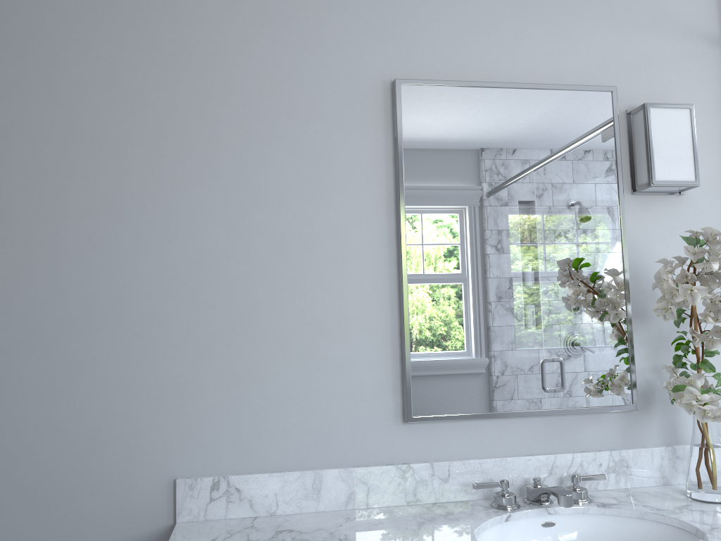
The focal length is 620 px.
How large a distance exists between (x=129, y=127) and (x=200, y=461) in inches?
36.2

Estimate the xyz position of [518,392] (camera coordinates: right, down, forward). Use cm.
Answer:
(45, 35, 178)

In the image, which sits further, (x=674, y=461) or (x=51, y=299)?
(x=674, y=461)

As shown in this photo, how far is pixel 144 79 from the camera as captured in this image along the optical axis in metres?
1.72

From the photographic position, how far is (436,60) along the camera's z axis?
186cm

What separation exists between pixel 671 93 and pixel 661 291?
67 centimetres

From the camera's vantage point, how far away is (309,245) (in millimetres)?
1747

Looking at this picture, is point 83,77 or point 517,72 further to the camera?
point 517,72

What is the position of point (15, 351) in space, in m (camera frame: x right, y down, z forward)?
(-0.88, 0.21, 1.60)

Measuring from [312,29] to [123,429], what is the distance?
48.2 inches

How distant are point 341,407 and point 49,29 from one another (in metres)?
1.29

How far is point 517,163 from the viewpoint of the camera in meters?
1.84

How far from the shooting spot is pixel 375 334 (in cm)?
175

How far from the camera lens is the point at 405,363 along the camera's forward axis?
1729 mm

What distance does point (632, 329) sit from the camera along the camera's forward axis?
1.84m

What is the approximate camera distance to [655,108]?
6.09ft

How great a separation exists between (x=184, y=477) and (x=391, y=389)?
1.96 feet

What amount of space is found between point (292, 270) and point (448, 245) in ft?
1.47

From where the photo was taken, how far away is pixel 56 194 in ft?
5.43

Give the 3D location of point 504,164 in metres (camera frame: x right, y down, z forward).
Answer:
(0.42, -0.31, 1.83)

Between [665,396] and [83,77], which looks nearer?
[83,77]
